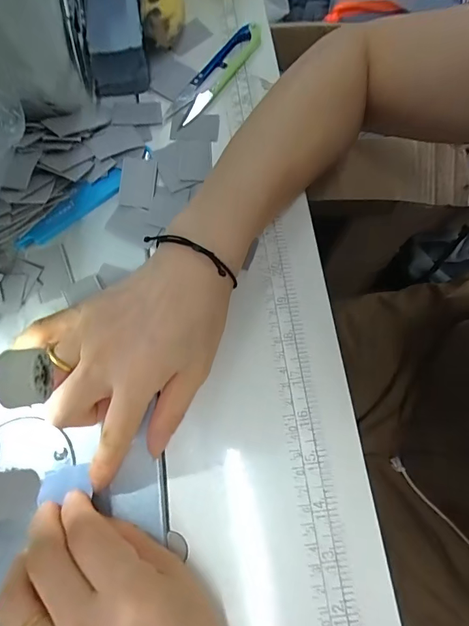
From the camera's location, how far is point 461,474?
0.40 meters

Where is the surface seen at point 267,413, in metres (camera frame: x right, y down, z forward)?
(0.021, 0.064, 0.246)

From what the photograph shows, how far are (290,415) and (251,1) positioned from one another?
353 millimetres

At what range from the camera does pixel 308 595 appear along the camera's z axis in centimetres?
21.6

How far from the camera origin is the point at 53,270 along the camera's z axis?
272 millimetres

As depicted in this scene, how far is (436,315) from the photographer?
0.45 m

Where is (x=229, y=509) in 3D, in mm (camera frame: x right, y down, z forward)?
(-3, 116, 229)

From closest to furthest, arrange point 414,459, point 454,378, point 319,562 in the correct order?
point 319,562 → point 454,378 → point 414,459

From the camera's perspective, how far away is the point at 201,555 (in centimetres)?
22.2

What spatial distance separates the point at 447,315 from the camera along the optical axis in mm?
440

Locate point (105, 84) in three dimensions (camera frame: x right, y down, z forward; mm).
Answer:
(-102, -181, 303)

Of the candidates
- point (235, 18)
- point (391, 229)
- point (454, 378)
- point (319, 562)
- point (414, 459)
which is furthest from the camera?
point (391, 229)

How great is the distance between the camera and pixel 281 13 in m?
0.47

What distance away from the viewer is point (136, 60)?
28.8 cm

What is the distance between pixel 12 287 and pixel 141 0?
9.85 inches

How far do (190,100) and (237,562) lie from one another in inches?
13.03

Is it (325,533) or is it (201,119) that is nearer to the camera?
(325,533)

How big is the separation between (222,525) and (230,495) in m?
0.02

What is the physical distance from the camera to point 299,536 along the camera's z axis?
8.86 inches

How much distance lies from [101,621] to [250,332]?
0.541 feet

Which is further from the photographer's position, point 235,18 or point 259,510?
point 235,18

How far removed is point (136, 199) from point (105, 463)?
18.2cm
